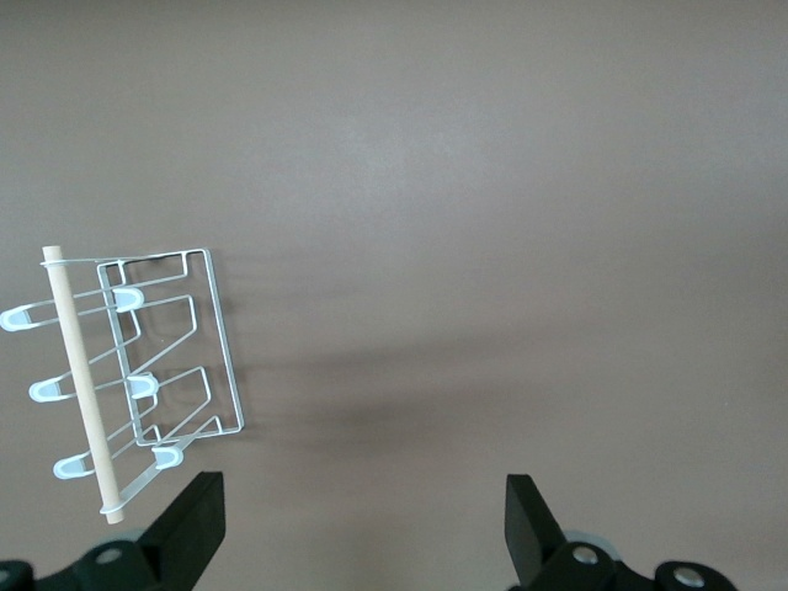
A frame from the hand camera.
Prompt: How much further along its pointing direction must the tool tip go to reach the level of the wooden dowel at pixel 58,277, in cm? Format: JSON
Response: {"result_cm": 23.6}

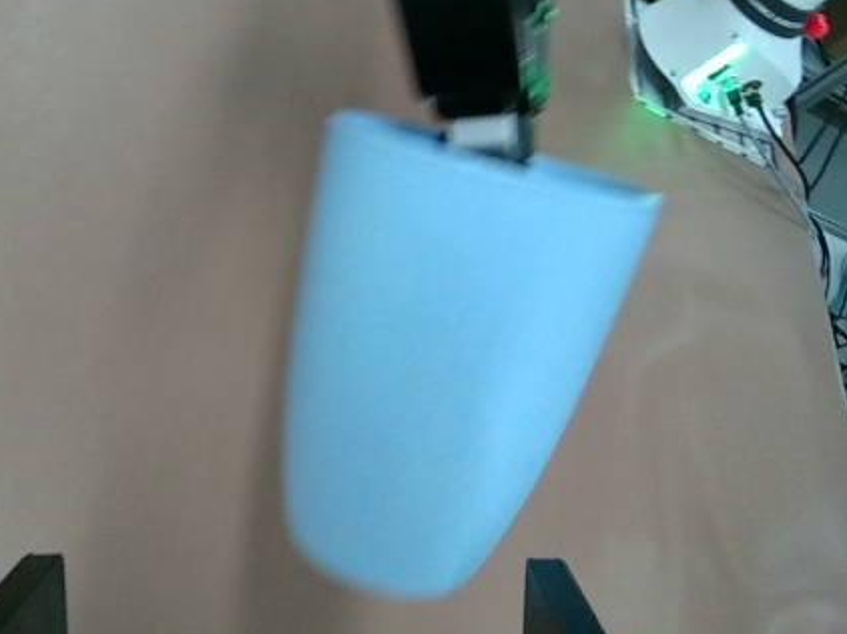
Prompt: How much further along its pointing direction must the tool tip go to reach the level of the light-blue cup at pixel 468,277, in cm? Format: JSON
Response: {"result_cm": 7.1}

